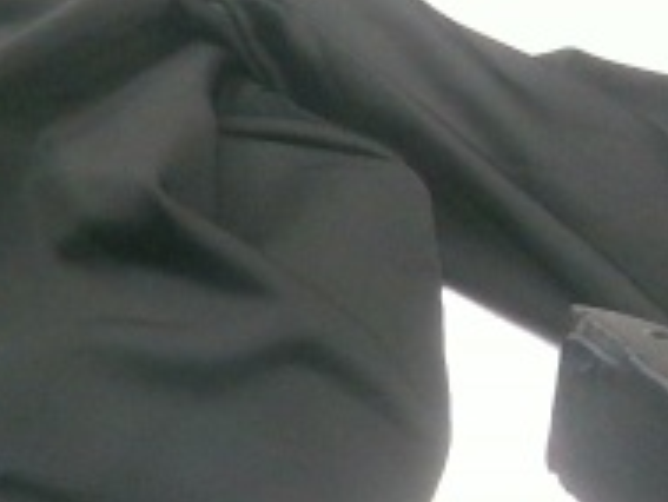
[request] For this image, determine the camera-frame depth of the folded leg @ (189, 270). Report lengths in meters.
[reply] 0.181 m
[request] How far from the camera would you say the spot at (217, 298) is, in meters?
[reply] 0.180 m
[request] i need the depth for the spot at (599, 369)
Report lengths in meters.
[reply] 0.096 m
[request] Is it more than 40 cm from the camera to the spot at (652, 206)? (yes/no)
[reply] no
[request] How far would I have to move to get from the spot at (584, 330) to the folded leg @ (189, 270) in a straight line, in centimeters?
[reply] 10.4 cm
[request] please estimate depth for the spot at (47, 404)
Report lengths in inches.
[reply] 6.0 in
